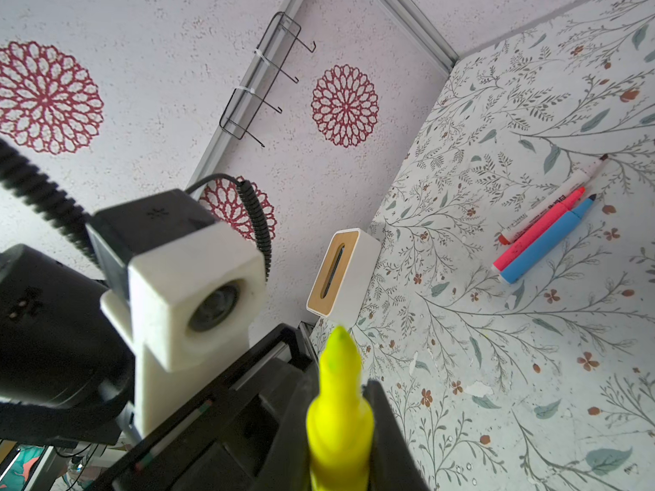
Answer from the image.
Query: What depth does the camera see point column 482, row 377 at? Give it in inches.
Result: Roughly 12.3 in.
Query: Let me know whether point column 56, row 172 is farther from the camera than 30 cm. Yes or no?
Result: Yes.
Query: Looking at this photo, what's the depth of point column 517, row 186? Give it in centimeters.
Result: Roughly 36.8 cm.
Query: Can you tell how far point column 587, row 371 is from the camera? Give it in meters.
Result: Roughly 0.238 m.
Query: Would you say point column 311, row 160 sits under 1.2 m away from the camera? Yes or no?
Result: Yes.
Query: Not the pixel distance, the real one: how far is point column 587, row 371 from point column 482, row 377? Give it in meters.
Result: Roughly 0.097 m.
